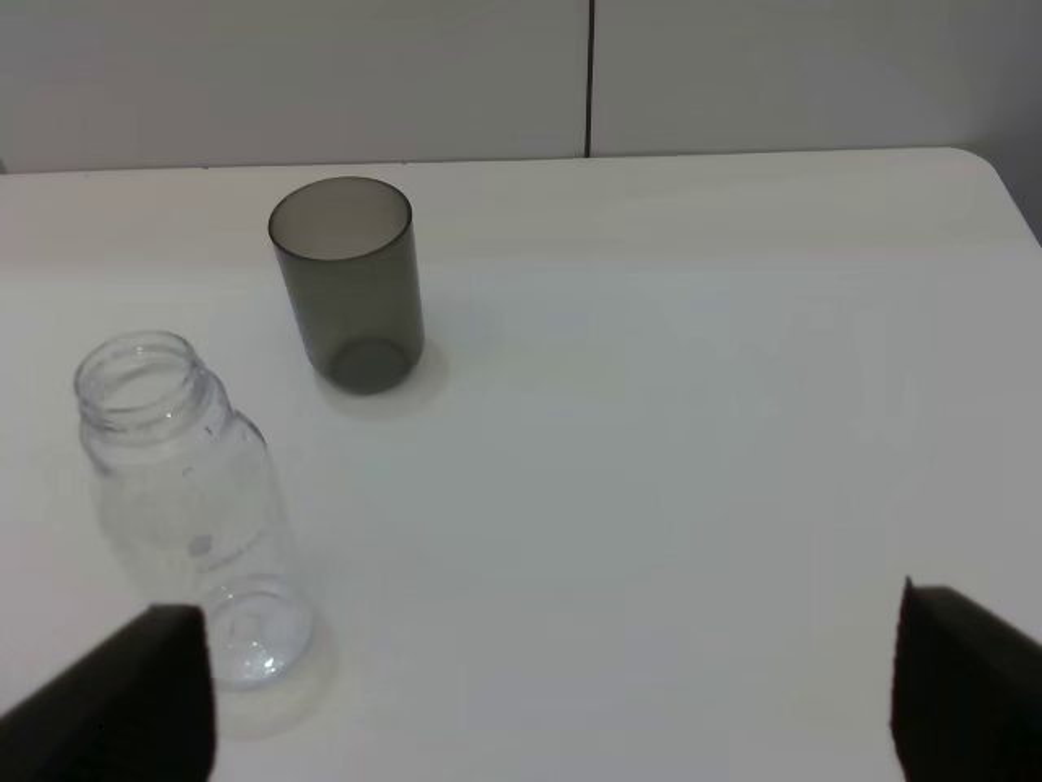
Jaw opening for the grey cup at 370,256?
~2.6 inches

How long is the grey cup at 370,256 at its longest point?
~4.4 inches

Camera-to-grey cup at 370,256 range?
~18.2 inches

